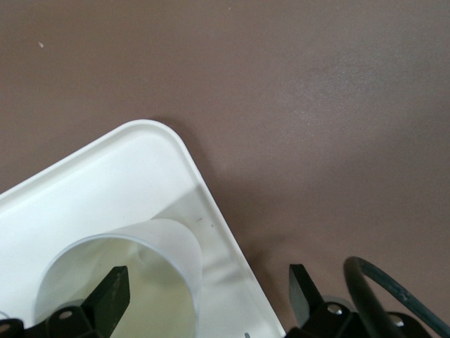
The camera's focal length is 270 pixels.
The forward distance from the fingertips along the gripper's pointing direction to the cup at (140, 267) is 0.037 m.
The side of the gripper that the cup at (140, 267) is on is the left.
